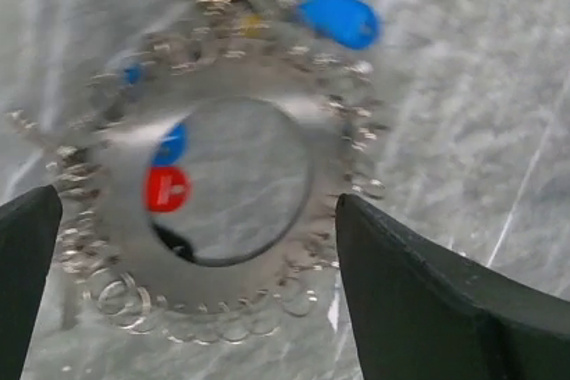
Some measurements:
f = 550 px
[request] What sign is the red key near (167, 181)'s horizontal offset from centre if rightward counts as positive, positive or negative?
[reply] Negative
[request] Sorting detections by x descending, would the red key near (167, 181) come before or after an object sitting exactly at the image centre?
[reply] After
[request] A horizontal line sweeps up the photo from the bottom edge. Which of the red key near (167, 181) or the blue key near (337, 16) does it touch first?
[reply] The red key
